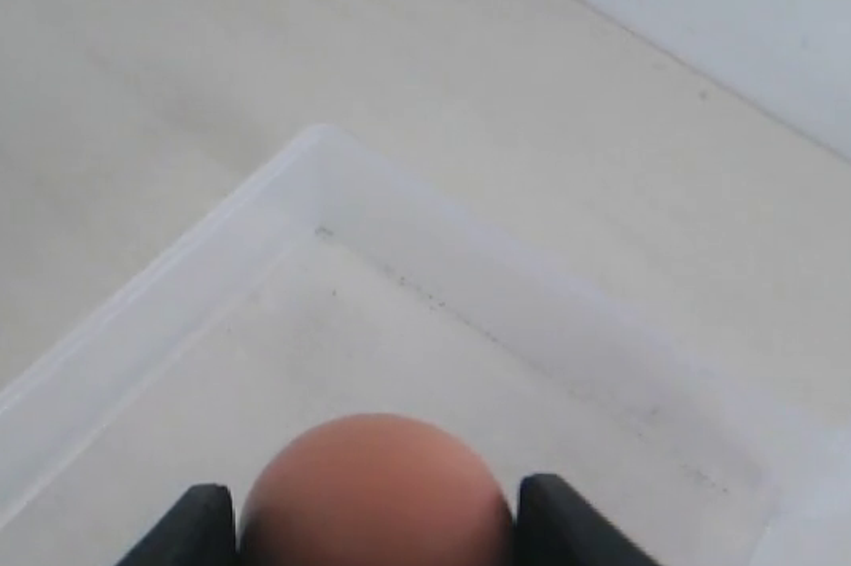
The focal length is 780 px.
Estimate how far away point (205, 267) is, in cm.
34.0
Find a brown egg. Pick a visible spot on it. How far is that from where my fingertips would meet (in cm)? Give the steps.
Where the fingertips would meet: pixel (373, 540), depth ≈ 12.0 cm
Brown egg: pixel (374, 546), depth ≈ 10.2 cm
Forward = object depth − fingertip depth = 10.2 − 12.0 = -1.8 cm
Right of the fingertips ≈ 0.0 cm
Down from the fingertips ≈ -0.4 cm
Distance = √(forward² + right² + down²) = √((-1.8)² + 0.0² + (-0.4)²) = 1.8 cm
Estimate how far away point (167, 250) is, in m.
0.343
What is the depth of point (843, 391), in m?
0.336
